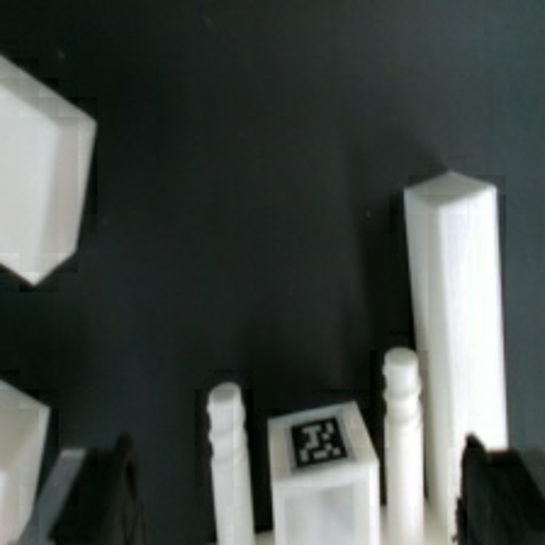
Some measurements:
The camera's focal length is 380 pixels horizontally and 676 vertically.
The long white bar at column 456, row 305: less than 0.25 meters from camera?
Yes.
Between the spot at pixel column 388, row 52 and the long white bar at column 456, row 305, what's the distance (metres)? Roughly is fine.
0.06 meters.
The spot at pixel column 339, row 96 is how far from the camera (metres)? Roughly is fine.
0.15 meters.
The spot at pixel column 388, row 52 — depth (metres)? Roughly is fine.
0.15 meters.
please estimate depth for the spot at pixel column 220, row 395
In metres, please. Roughly is fine.
0.15 meters.
